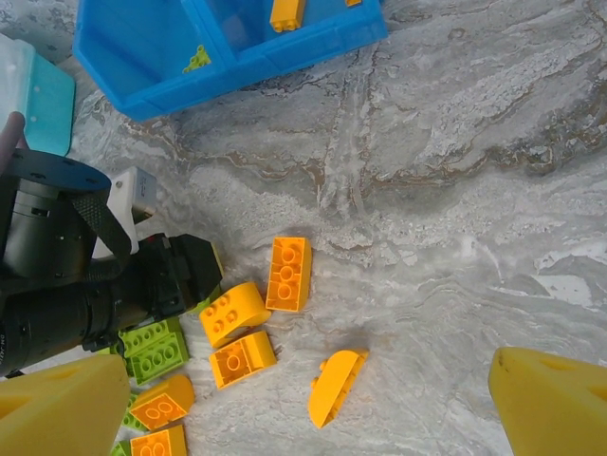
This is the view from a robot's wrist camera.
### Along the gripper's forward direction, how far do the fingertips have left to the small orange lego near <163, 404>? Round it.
17 cm

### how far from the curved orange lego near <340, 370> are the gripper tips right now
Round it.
20 cm

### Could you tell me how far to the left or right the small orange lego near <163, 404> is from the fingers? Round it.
13 cm to the left

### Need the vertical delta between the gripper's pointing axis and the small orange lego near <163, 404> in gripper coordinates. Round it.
22 cm down

